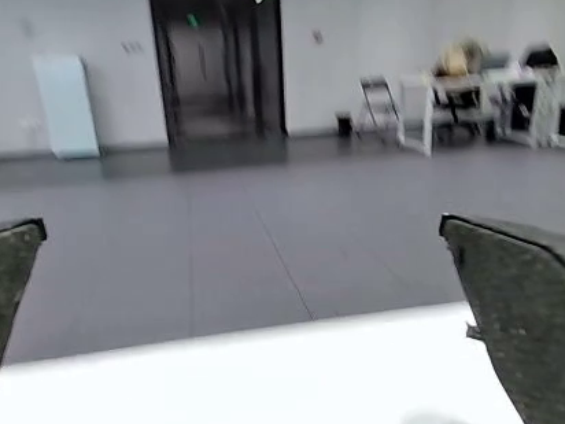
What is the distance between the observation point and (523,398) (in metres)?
0.075

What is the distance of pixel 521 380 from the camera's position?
0.075 m

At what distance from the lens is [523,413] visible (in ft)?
0.247

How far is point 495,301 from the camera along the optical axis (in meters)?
0.080

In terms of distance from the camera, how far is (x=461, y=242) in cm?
9.1

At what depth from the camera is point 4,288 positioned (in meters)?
0.082

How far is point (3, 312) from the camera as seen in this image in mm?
82
